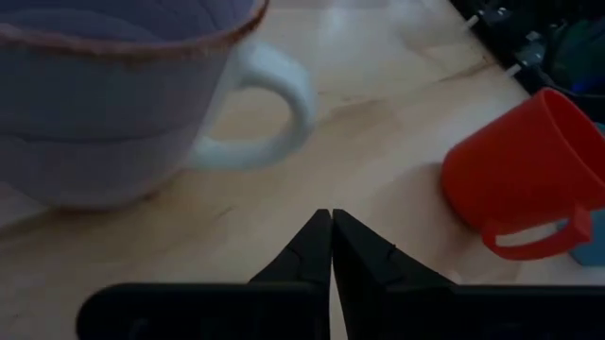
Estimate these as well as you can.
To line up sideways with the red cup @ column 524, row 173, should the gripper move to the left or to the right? right
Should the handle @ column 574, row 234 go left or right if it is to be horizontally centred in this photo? left
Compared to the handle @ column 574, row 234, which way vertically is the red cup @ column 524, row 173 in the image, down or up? up
